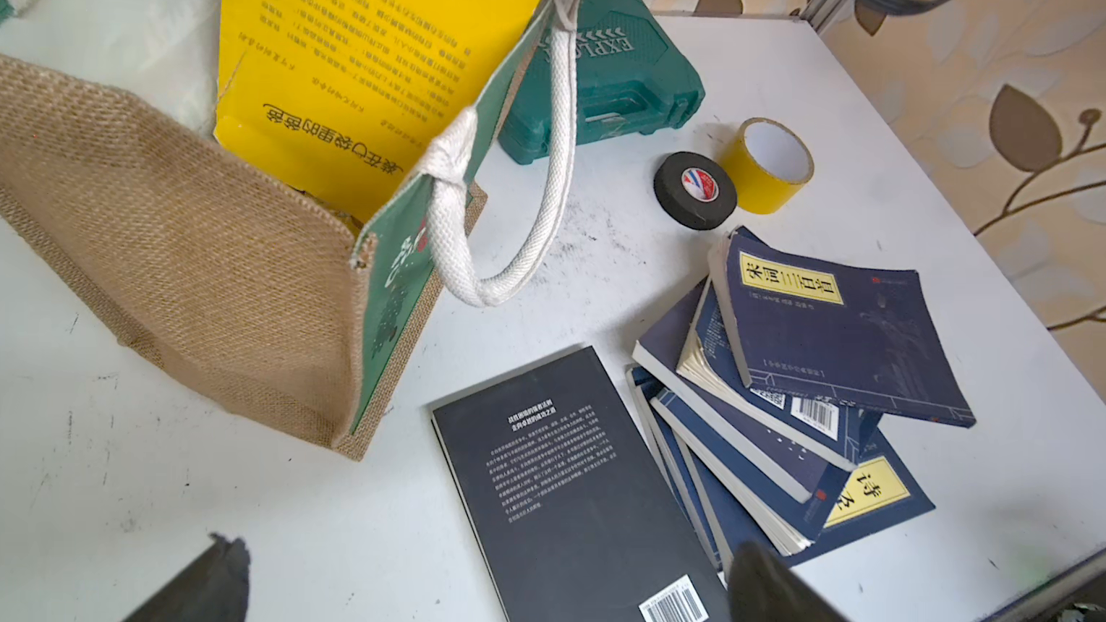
1. What's farther from the viewpoint: the black book @ 609,589 or the navy book @ 831,329?
the navy book
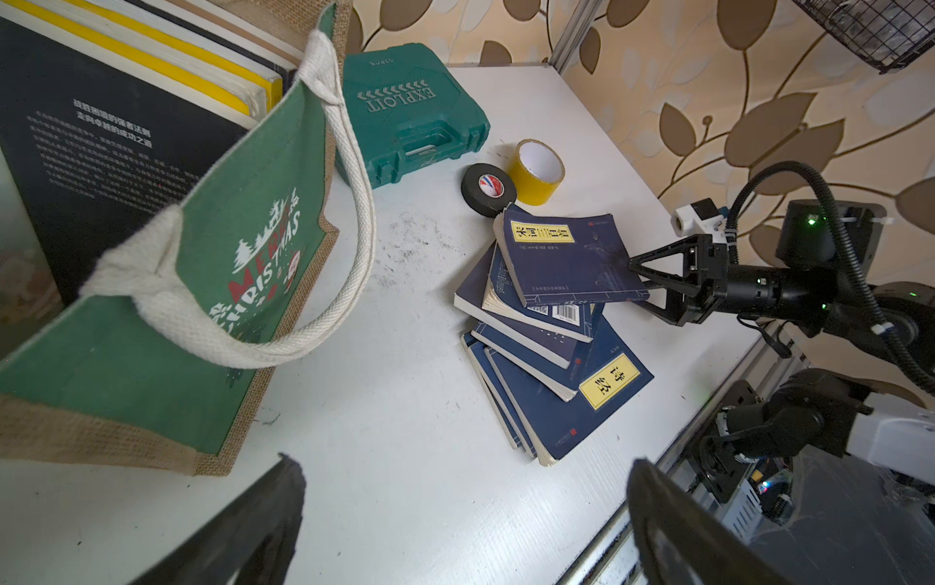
2. What's farther from the viewpoint: the taller yellow tape roll @ 537,167 or the canvas bag?
the taller yellow tape roll
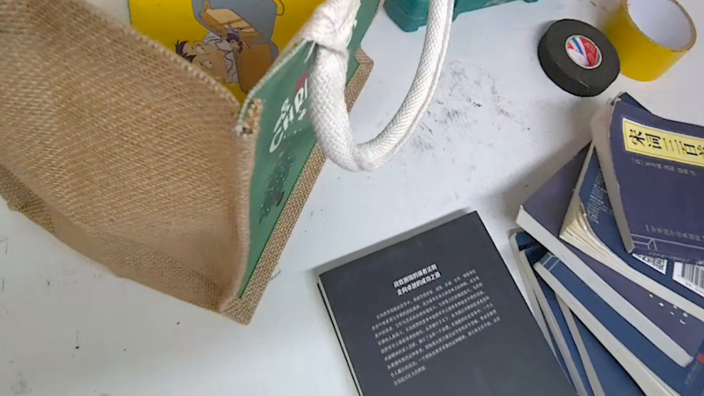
3. What's farther from the viewpoint: the canvas bag or the black tape roll?
the black tape roll
